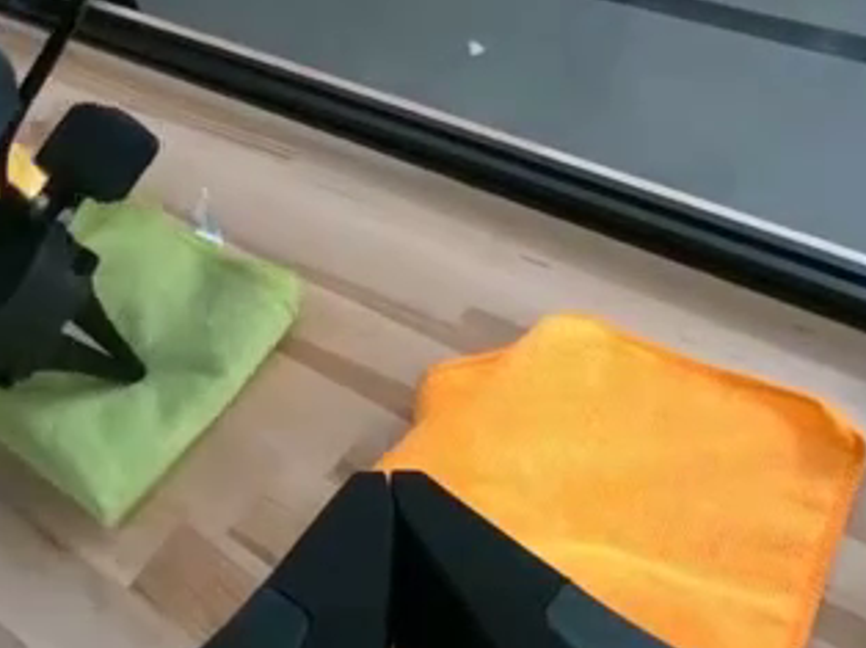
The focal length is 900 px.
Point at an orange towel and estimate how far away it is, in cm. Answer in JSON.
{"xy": [666, 472], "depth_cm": 37.4}
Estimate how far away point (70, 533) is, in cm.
41.6
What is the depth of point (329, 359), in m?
0.445
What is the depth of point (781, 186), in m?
1.579
